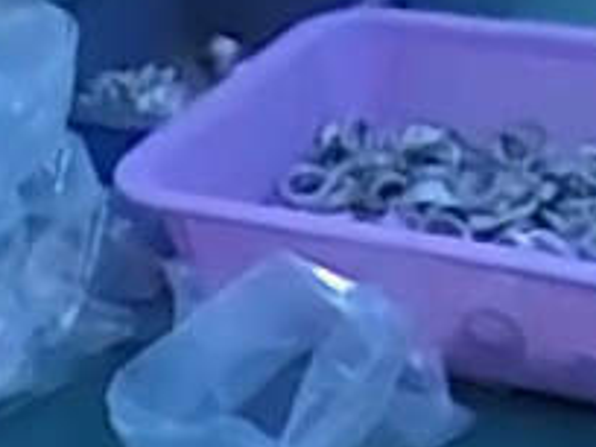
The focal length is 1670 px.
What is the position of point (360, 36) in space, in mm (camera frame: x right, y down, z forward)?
(28, -83, 746)

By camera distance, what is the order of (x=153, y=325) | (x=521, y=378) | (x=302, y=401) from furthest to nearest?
(x=153, y=325) → (x=521, y=378) → (x=302, y=401)

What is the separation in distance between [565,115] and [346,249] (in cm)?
15.5

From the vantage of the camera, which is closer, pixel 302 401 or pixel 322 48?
pixel 302 401

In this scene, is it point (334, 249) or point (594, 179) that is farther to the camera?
point (594, 179)

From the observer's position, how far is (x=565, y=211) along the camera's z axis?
696 millimetres

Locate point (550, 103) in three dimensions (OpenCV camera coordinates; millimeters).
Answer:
(111, -52, 727)

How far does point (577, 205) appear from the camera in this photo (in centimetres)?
69.4

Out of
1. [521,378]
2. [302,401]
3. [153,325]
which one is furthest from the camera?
[153,325]

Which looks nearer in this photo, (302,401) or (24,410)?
(302,401)

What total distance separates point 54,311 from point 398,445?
6.99 inches

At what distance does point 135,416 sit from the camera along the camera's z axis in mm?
628

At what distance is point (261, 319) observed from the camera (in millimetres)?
629

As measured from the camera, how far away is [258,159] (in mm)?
746

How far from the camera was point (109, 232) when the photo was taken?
74.5 cm

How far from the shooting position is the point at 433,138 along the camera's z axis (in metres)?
0.742

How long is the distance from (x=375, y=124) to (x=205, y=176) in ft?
0.260

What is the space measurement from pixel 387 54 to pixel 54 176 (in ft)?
0.513

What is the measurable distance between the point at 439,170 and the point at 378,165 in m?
0.029

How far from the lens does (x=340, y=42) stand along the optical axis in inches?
28.70

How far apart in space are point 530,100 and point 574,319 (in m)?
0.165

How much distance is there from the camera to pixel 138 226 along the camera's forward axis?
2.379ft

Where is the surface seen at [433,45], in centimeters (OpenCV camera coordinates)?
(6.1, -8.0, 74.5)
